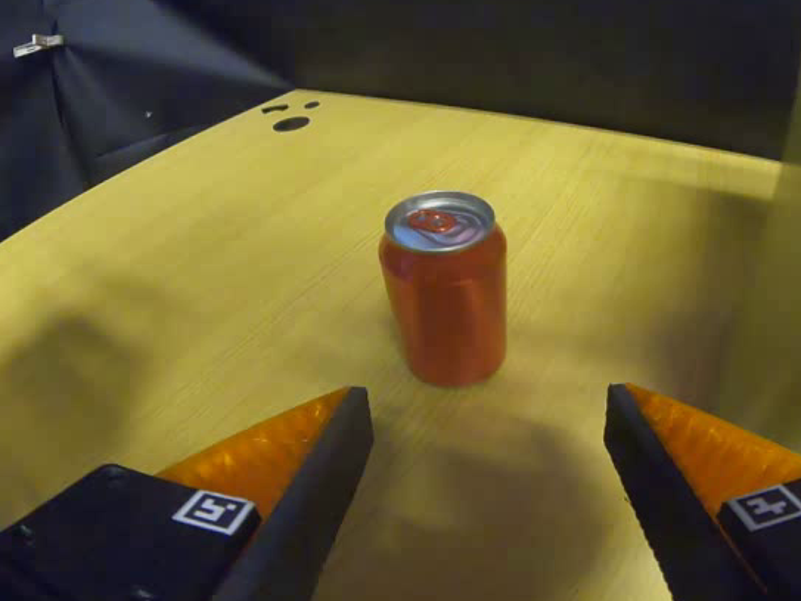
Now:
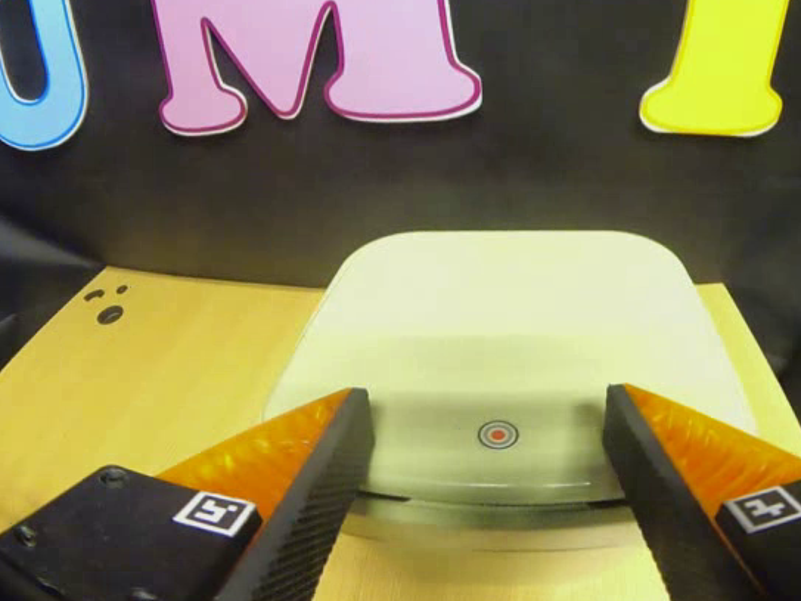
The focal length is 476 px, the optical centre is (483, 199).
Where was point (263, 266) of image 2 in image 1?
[506, 87]
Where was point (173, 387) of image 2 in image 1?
[356, 191]
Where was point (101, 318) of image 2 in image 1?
[277, 126]
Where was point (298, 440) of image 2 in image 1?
on the gripper
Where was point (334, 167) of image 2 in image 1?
out of view
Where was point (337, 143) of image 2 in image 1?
out of view
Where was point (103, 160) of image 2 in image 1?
out of view
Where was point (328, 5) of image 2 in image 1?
out of view
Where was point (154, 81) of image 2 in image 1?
out of view
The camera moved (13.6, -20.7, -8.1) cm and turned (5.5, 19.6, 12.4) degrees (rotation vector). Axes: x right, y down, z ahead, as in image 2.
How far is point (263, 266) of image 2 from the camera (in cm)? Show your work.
Same point in image 1: (506, 87)
Lens distortion: too large to triangulate
Estimated depth ≈ 63.0 cm
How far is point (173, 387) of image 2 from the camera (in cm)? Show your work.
Same point in image 1: (356, 191)
Lens distortion: too large to triangulate
Estimated depth ≈ 49.2 cm
